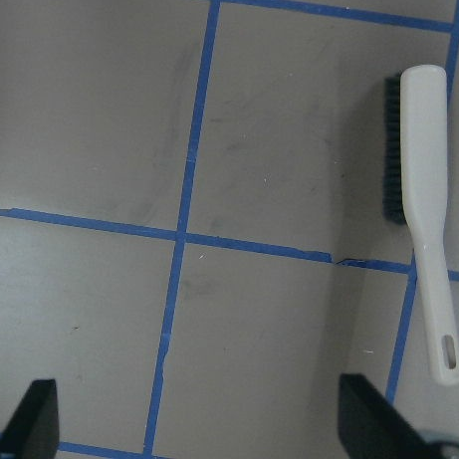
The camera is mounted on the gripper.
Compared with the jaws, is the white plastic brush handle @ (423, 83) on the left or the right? right
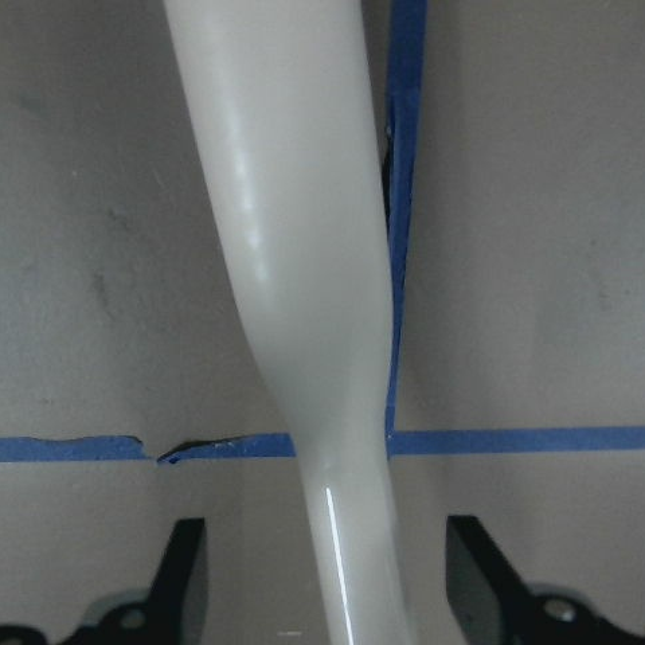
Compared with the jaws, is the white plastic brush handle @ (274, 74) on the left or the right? left
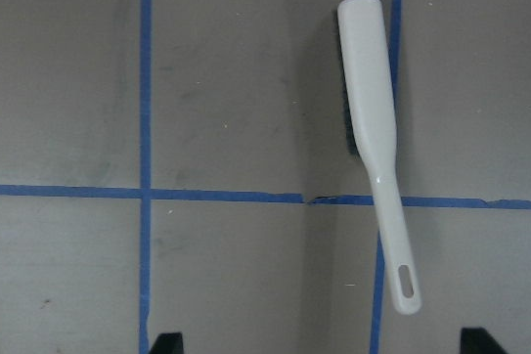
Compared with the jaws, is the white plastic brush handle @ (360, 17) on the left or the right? right
